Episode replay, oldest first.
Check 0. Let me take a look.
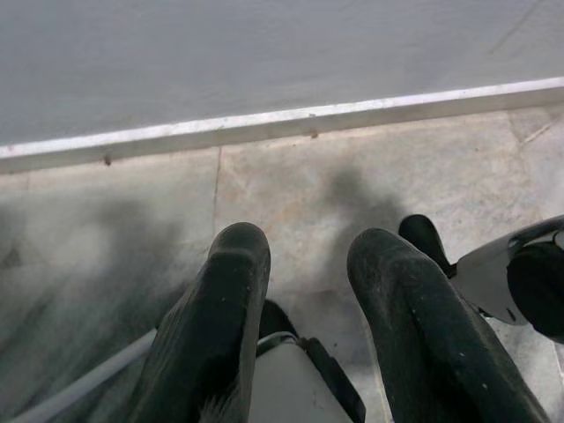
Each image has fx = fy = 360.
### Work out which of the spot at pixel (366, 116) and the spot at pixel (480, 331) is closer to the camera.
The spot at pixel (480, 331).

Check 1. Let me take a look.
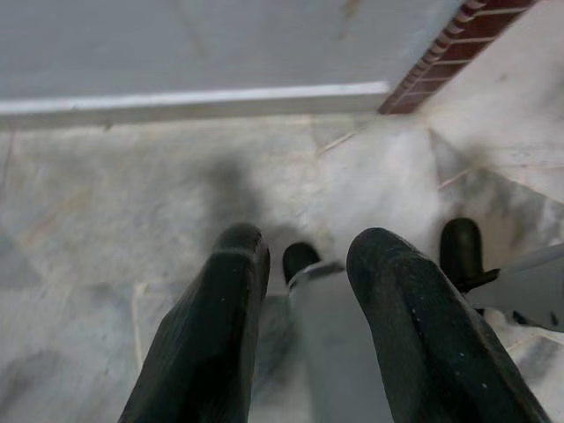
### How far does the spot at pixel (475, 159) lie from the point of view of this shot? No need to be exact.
665 millimetres.

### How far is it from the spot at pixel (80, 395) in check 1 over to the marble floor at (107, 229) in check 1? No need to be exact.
305 millimetres.

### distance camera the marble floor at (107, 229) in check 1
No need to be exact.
652 millimetres.

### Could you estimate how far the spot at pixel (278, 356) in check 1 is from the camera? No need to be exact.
647 millimetres.

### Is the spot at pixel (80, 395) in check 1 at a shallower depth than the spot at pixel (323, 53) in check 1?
No.

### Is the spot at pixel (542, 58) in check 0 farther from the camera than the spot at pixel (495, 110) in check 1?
No.

